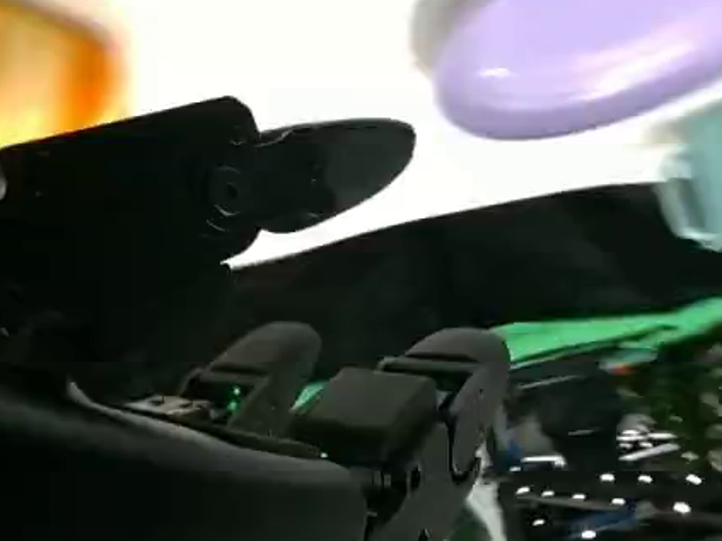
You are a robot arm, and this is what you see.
Operator: In terms of depth, which comes first from the camera: the spot at pixel (475, 180) or the spot at pixel (594, 516)?
Robot: The spot at pixel (475, 180)
Operator: From the camera's point of view, which is nearer: the spot at pixel (572, 531) or the spot at pixel (698, 350)?
Robot: The spot at pixel (698, 350)
Operator: the spot at pixel (617, 509) further than 6.2 metres from cam
Robot: No
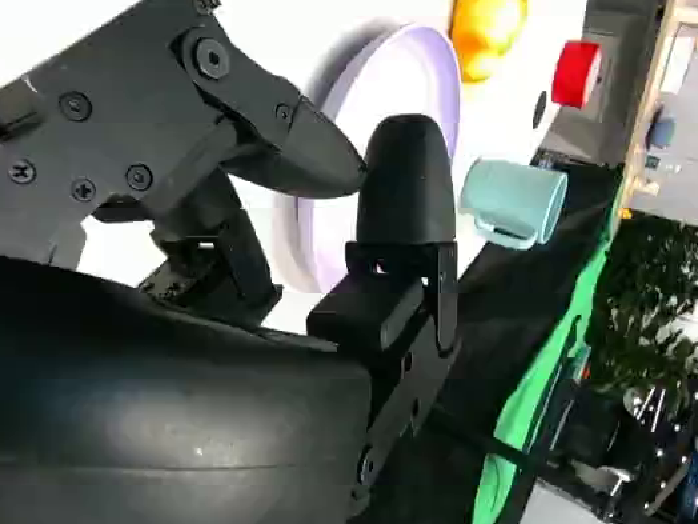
Operator: In terms of depth, which comes first from the camera: the spot at pixel (341, 30) or the spot at pixel (589, 439)?
Robot: The spot at pixel (341, 30)
Operator: From the camera's point of view, which is nearer: the spot at pixel (582, 439) or the spot at pixel (308, 2)?
Robot: The spot at pixel (308, 2)
Operator: the spot at pixel (594, 147) further than 1 metre from cam
Robot: Yes
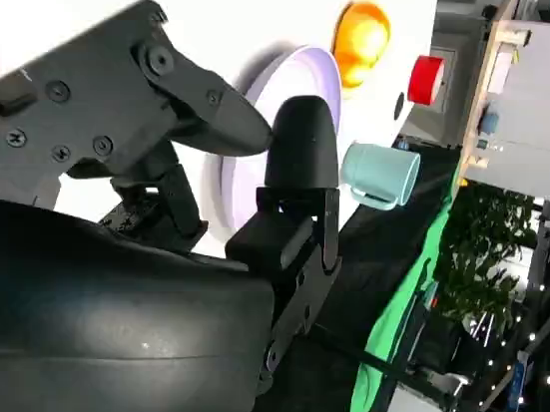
Operator: In terms of depth, which comes first from the camera: the spot at pixel (216, 0) or the spot at pixel (249, 83)?
Robot: The spot at pixel (216, 0)
Operator: From the camera's point of view, which is nearer: the spot at pixel (374, 236) or the spot at pixel (272, 12)?
Robot: The spot at pixel (272, 12)
Operator: the spot at pixel (368, 312) further than 0.4 metres from cam
Robot: Yes
